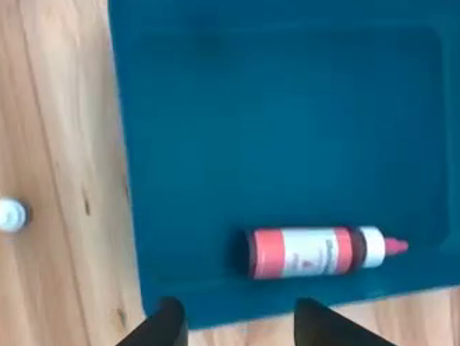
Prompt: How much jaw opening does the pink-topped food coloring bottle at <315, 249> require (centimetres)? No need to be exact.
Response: I'd say 3 cm.

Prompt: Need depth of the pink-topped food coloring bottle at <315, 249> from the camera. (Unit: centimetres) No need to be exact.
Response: About 29 cm from the camera.

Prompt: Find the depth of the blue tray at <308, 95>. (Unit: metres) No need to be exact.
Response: 0.32 m or so.

